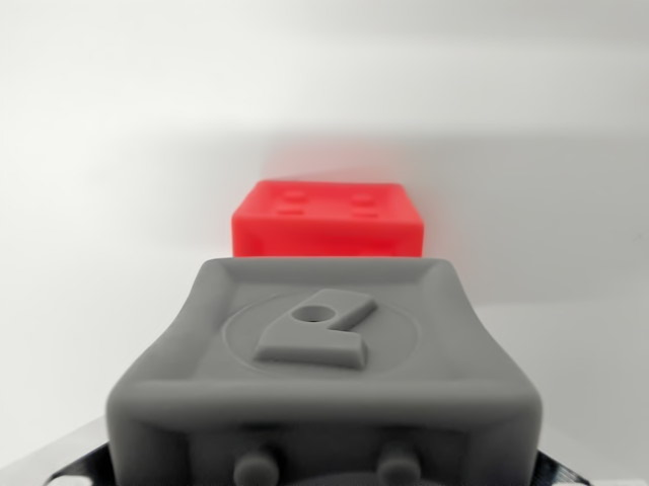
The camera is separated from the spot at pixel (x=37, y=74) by 17.8cm.
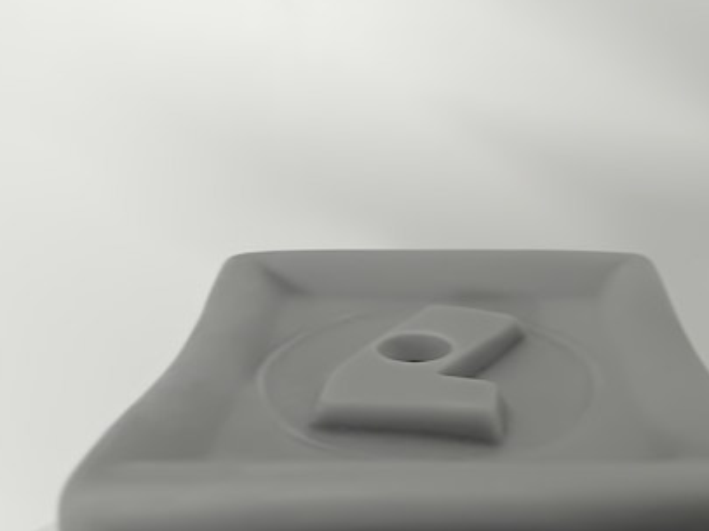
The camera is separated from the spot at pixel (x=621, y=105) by 22.4cm.
